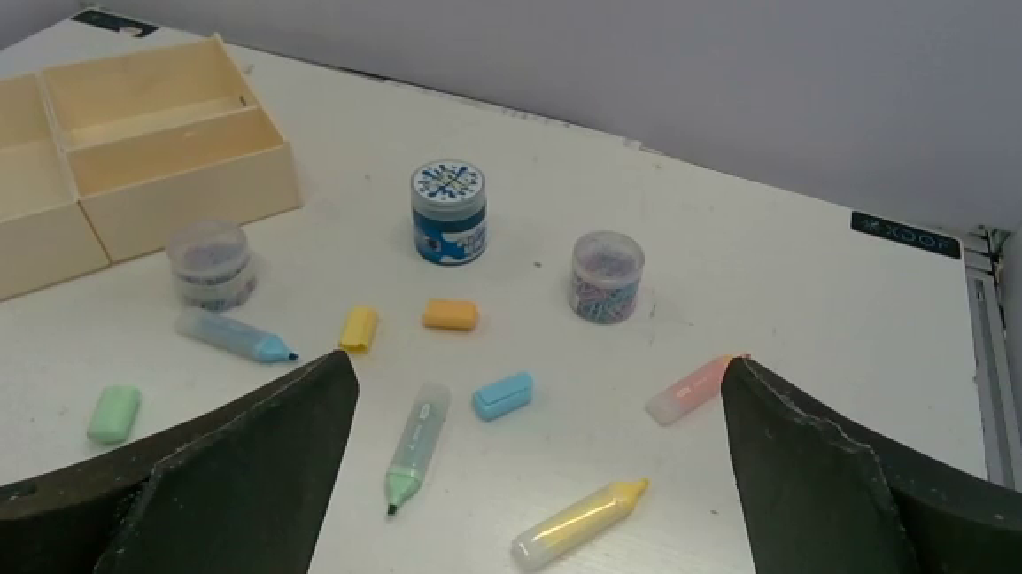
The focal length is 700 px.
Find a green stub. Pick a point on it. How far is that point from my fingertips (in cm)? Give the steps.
Where the fingertips would meet: pixel (537, 371), depth: about 14.9 cm
Green stub: pixel (116, 411), depth: about 47.1 cm
Ahead = object depth - fingertip depth = 47.1 - 14.9 = 32.2 cm
Right of the fingertips: about -30.4 cm
Down from the fingertips: about 6.4 cm
Total distance = sqrt(ahead^2 + right^2 + down^2) = sqrt(32.2^2 + (-30.4)^2 + 6.4^2) = 44.7 cm
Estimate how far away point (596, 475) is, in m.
0.49
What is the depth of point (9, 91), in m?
0.65
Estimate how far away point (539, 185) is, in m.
0.71
